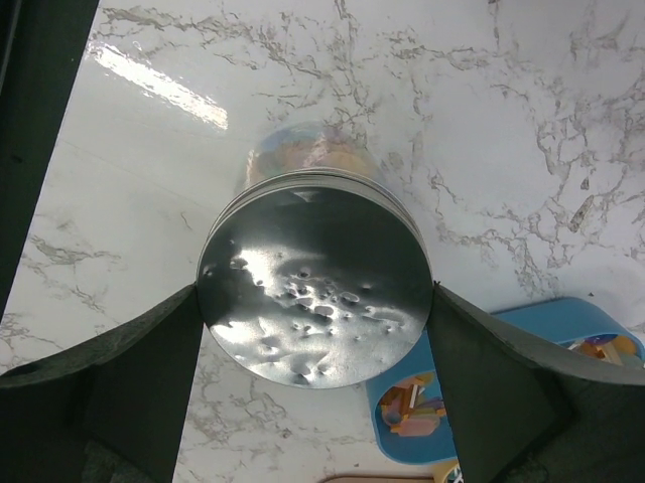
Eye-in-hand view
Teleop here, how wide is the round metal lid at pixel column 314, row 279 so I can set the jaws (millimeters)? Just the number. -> 81
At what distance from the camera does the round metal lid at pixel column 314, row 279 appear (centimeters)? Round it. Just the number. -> 13
